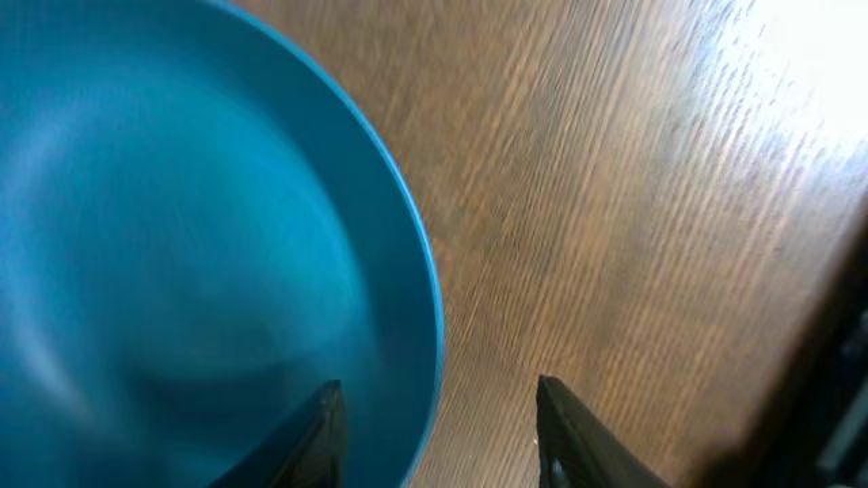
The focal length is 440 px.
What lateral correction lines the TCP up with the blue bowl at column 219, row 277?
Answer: left by 0.08 m
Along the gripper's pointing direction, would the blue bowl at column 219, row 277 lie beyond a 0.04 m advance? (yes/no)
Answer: yes
